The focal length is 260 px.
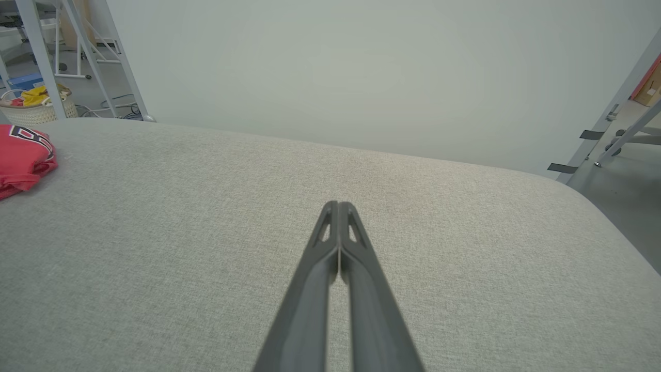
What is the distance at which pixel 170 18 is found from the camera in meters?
0.585

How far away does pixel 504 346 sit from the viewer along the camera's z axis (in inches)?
7.89

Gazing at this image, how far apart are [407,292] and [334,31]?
523 mm

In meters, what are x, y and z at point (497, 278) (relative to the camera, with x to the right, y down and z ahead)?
(0.168, 0.093, 0.249)

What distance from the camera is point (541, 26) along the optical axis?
1.463 feet

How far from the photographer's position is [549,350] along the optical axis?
0.655ft

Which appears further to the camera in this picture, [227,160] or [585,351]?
[227,160]

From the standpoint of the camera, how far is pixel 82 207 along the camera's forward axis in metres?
0.287

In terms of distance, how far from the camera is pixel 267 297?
22.0 centimetres

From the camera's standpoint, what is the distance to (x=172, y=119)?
0.769 meters

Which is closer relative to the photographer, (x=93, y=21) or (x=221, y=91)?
(x=221, y=91)

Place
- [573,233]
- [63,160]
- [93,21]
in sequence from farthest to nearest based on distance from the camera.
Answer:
[93,21]
[63,160]
[573,233]

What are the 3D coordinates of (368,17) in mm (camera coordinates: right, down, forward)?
(80, -337, 502)

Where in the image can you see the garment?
(23, 155)

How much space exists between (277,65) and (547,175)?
2.377 feet

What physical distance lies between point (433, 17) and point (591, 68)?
0.326m

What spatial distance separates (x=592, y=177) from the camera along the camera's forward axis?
49.71 inches

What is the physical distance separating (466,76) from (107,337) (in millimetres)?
672
